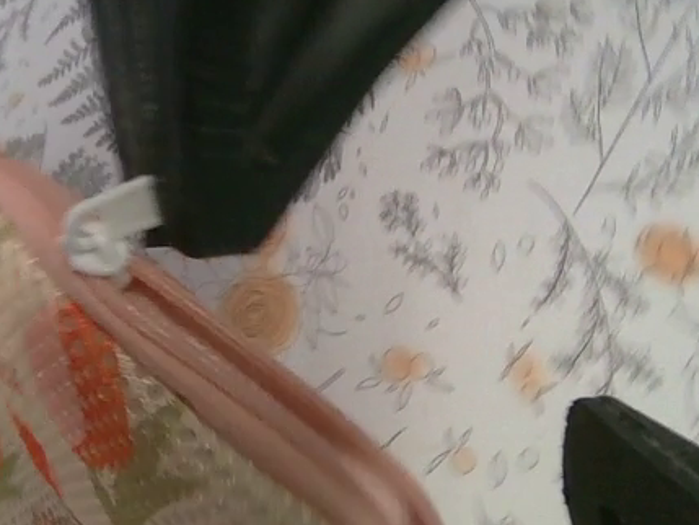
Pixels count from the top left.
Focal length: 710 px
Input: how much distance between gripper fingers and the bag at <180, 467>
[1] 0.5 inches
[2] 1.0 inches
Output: [1]
